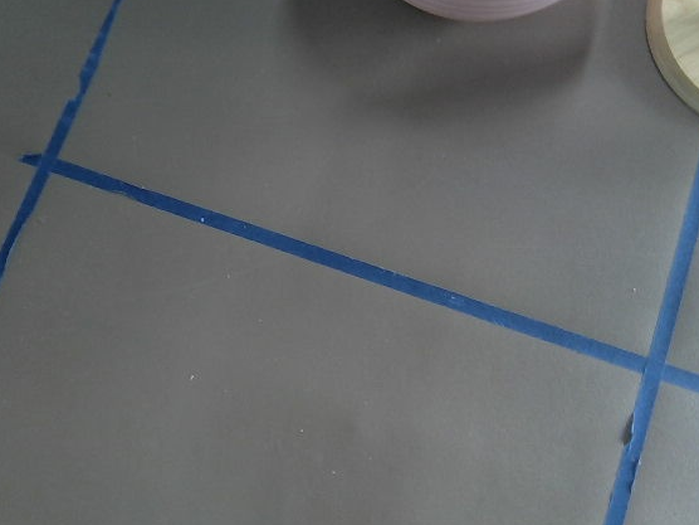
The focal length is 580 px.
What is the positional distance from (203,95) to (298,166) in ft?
0.267

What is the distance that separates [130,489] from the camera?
0.345 m

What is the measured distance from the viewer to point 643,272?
0.347 meters

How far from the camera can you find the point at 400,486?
337 mm

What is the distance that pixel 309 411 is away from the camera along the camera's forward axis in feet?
1.135

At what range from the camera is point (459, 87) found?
0.371 meters

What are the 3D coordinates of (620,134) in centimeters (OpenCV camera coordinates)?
(17.0, -8.0, 36.0)

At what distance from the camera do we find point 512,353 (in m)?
0.344

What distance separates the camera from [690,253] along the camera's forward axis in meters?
0.347

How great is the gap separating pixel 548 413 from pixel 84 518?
0.908 ft

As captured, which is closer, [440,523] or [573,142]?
[440,523]

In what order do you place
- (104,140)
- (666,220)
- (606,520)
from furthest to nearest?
(104,140)
(666,220)
(606,520)

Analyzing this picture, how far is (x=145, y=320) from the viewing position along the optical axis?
36.0 centimetres

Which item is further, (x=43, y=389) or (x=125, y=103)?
(x=125, y=103)

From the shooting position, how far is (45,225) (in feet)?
1.223

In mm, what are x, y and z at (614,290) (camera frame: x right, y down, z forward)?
(158, 16, 346)

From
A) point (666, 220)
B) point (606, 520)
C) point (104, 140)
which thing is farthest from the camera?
point (104, 140)

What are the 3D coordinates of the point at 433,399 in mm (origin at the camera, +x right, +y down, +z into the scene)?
(49, 80, 343)

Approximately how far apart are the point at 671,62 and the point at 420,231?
0.621 ft

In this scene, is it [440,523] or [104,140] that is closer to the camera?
[440,523]

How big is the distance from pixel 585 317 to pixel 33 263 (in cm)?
34.2

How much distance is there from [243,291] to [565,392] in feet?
0.657

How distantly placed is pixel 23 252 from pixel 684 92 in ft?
1.405
